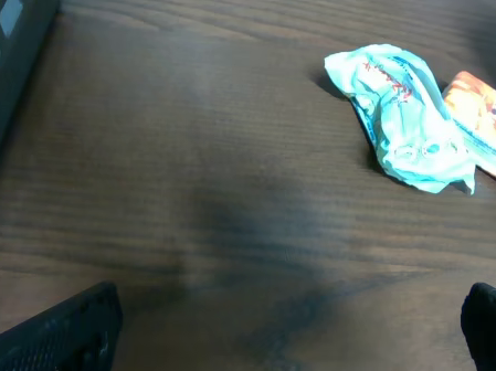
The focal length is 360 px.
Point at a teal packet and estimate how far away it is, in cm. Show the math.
Location: (381, 76)
Edges: (364, 46), (445, 186)
Apparent size = √((445 − 364)² + (186 − 46)²) = 162 px
True size ≈ 10.3 cm
Distance from the camera = focal length × true size ÷ apparent size = 360 × 10.3 ÷ 162 = 22.9 cm
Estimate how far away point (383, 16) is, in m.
0.32
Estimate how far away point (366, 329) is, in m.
0.18
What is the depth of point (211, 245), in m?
0.19
